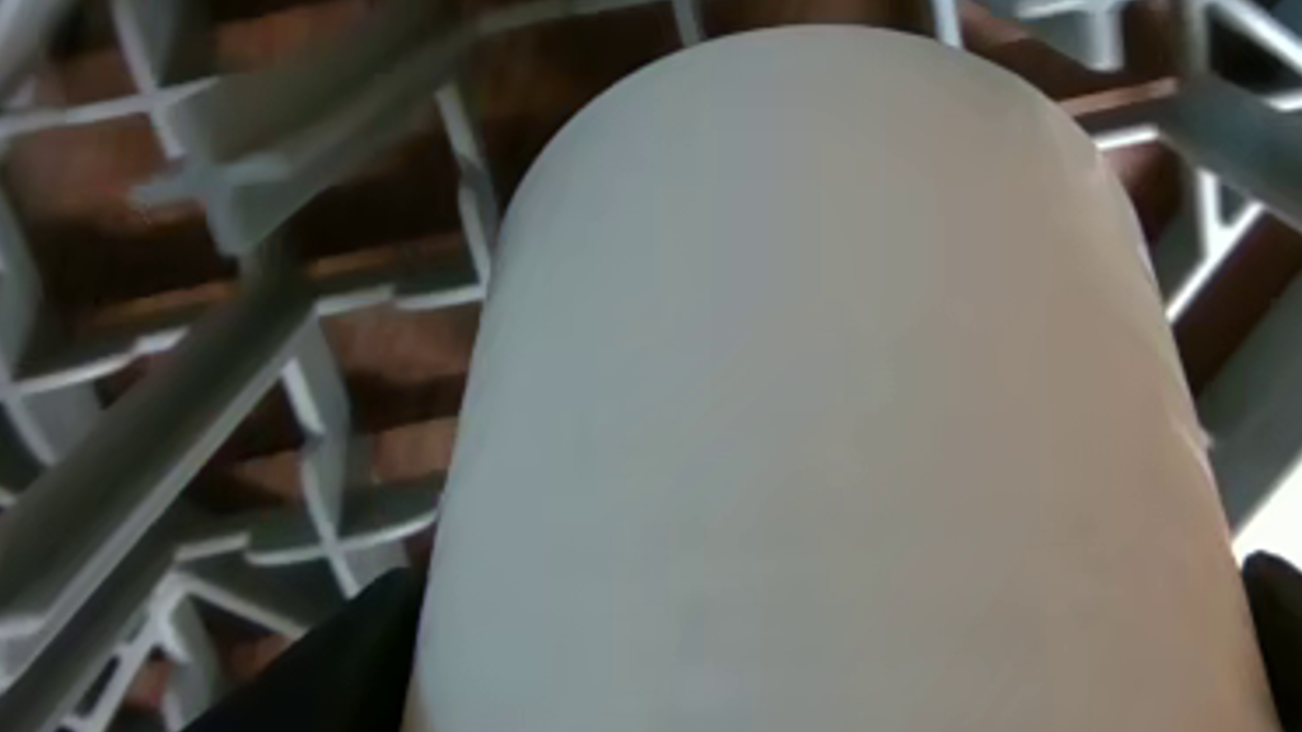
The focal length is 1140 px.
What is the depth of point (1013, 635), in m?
0.07
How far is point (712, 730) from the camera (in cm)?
6.4
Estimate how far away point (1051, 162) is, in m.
0.09
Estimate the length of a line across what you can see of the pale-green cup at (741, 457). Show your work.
Real size ≈ 5.7 cm
Opposite edges: (456, 457), (1205, 457)
Apparent size = 1205 - 456 = 749 px
